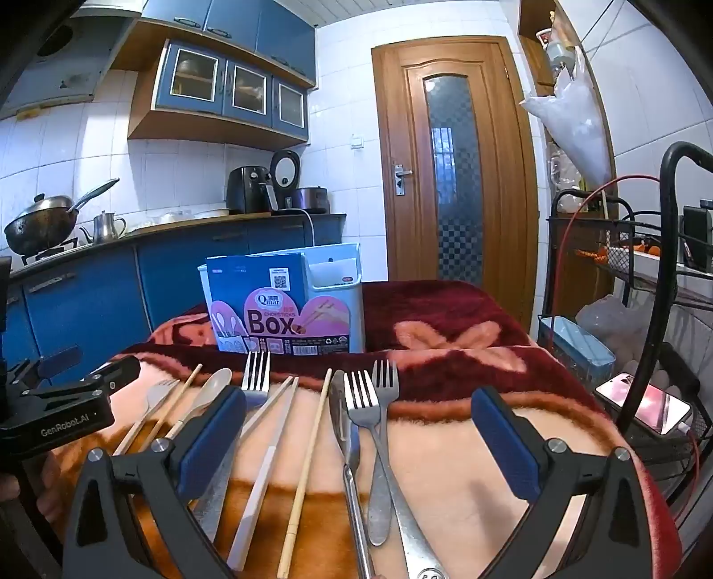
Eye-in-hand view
What depth would a depth sensor at the camera report for the spot at column 560, row 161? Measure in cm. Reply in plain English. I'd say 82 cm.
Which is more close to camera, the spot at column 505, row 272 or the spot at column 321, row 156? Reply in plain English. The spot at column 505, row 272 is the nearer one.
In this picture, how far from the camera is the spot at column 542, row 328? Measure in cm. Reply in plain English. Looks like 44 cm.
Which of these is closer to the viewer: the spot at column 283, row 332 or the spot at column 515, row 177? Reply in plain English. The spot at column 283, row 332 sits closer.
